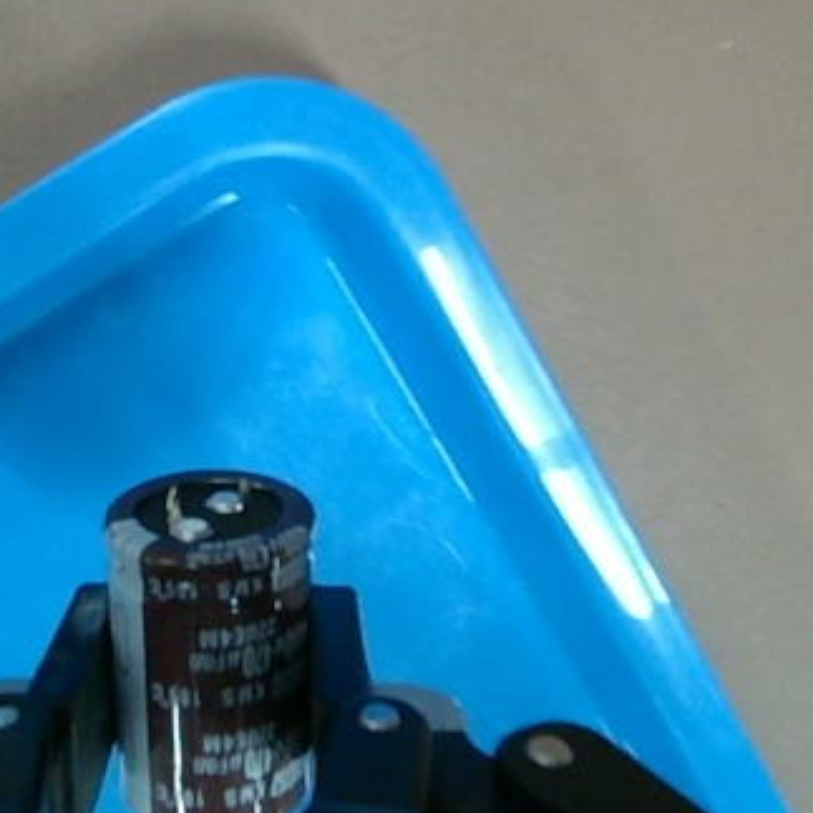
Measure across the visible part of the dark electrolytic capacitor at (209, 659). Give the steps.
True span: about 2.7 cm
Edges: (117, 659), (310, 659)
Apparent span = 310 - 117 = 193 px
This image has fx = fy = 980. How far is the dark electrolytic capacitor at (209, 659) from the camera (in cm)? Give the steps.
Depth = focal length * true span / apparent span = 980 * 2.7 / 193 = 13.7 cm
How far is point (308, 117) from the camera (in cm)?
16.6
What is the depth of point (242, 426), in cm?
20.9
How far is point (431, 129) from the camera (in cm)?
20.1
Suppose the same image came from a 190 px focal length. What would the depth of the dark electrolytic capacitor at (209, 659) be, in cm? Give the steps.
Depth = focal length * true span / apparent span = 190 * 2.7 / 193 = 2.7 cm
